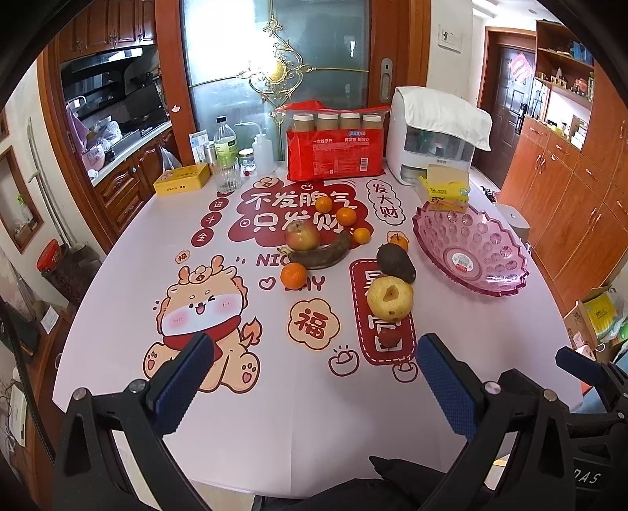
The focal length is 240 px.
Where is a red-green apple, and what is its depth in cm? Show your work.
Position in the image: (301, 235)
Opposite edges: (285, 235), (319, 234)
Size in the image = √((319 − 285)² + (235 − 234)²) = 34 px
Real size ≈ 6.3 cm
Depth = focal length × real size ÷ size in the image = 240 × 6.3 ÷ 34 = 44.5 cm
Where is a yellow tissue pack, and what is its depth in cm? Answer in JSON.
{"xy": [445, 188], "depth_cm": 55.6}
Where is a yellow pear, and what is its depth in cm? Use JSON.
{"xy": [389, 297], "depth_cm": 34.7}
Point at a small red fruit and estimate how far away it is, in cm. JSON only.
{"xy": [389, 337], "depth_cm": 33.2}
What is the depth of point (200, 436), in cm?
24.6
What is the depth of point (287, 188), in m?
0.66
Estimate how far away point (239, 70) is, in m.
0.56
